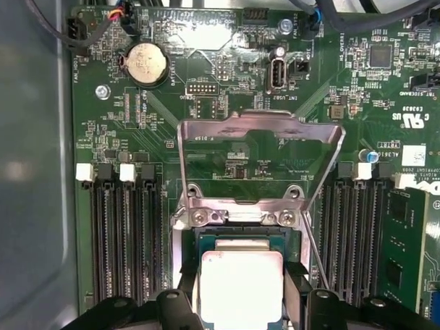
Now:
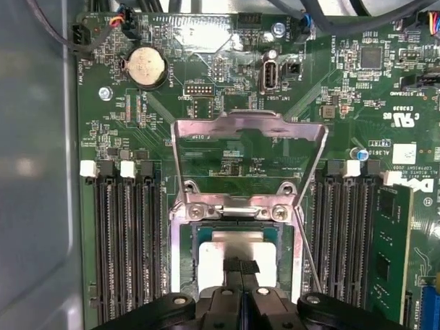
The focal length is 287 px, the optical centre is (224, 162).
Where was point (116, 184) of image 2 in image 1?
[114, 189]
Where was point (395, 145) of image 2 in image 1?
[405, 147]
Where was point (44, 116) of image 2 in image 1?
[37, 116]
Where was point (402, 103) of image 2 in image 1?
[412, 104]
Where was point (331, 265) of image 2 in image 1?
[340, 271]
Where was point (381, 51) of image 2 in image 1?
[390, 49]
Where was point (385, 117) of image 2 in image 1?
[394, 118]
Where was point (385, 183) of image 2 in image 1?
[397, 186]
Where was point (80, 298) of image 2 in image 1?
[76, 309]
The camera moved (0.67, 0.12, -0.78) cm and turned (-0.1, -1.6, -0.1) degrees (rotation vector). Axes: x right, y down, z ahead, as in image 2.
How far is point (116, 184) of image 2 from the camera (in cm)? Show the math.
In image 1: (114, 189)
Lens distortion: small
Without the rotation = (114, 189) rotated by (0.1, 1.6, 0.1) degrees = (123, 188)
Parallax in x = 123 - 116 = 7 px, too small to triangulate
Estimated depth ≈ 16.1 cm
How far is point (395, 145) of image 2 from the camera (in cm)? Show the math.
In image 1: (405, 147)
Lens distortion: small
Without the rotation = (405, 147) rotated by (0.1, 1.6, 0.1) degrees = (416, 147)
Parallax in x = 416 - 395 = 21 px
Pixels from centre = 416 - 224 = 192 px
Depth = (focal length · move right - pixels from centre · move ahead) / parallax = (287 · 0.67 - 192 · (-0.78)) / 21 = (192.29 - (-149.76)) / 21 = 342.05 / 21 = 16.3 cm
